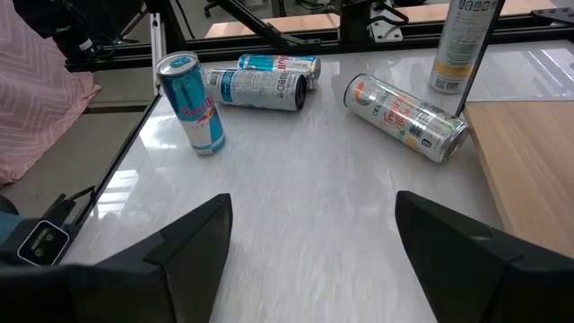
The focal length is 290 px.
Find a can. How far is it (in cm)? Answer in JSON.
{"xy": [270, 90], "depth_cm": 43.0}
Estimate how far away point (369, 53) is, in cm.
54.9
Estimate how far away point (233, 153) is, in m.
0.419
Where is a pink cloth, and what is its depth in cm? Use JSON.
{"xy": [47, 94], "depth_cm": 185.1}
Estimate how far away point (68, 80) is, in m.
2.008
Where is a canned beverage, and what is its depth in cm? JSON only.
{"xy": [429, 130], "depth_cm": 33.4}
